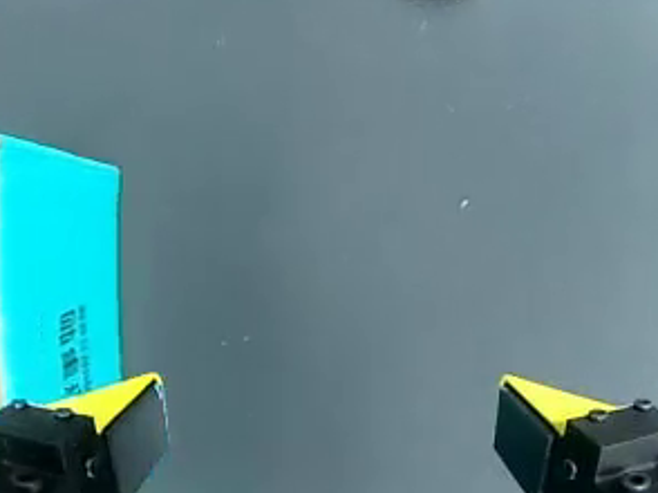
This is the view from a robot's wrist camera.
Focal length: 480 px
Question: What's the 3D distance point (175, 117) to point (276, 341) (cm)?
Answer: 16.7

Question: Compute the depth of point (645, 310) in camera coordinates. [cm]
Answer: 33.5

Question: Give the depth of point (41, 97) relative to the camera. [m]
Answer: 0.294

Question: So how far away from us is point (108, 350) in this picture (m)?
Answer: 0.287

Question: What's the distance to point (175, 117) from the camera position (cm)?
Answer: 30.1

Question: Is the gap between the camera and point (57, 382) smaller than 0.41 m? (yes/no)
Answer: yes

